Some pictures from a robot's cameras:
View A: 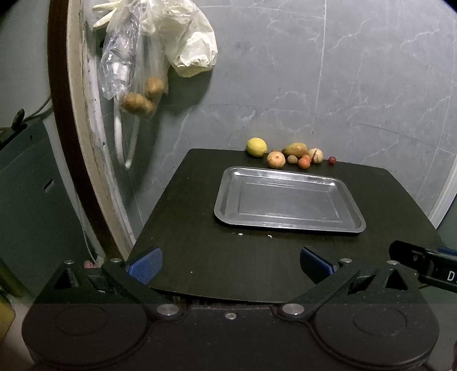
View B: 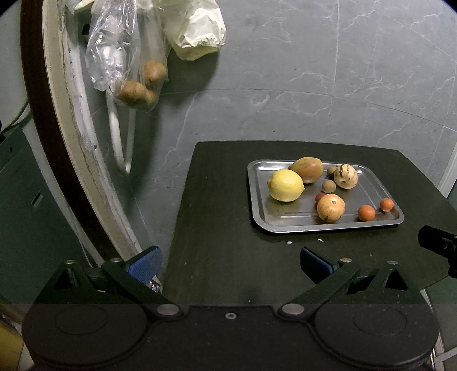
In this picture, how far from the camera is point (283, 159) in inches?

About 19.4 inches from the camera.

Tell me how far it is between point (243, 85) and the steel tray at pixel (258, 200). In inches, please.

That's roughly 11.8 inches.

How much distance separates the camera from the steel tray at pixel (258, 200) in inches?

I'd say 14.7 inches.

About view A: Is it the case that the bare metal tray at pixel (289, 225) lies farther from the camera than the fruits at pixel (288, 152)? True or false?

false

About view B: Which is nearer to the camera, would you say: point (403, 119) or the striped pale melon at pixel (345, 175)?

The striped pale melon at pixel (345, 175) is closest.

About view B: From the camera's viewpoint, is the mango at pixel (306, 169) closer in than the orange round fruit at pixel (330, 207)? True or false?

false

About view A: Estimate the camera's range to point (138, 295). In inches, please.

That's 2.6 inches.

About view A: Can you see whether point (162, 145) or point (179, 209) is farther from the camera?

I'd go with point (162, 145).

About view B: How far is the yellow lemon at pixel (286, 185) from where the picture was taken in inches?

13.7 inches, roughly.

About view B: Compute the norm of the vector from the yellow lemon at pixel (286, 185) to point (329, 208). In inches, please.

I'd say 3.2 inches.

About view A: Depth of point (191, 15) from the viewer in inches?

15.7 inches, roughly.

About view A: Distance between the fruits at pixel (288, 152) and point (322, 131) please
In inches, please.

I'd say 5.6 inches.

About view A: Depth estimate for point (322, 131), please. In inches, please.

I'd say 24.5 inches.

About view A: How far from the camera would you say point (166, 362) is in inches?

It's 1.4 inches away.

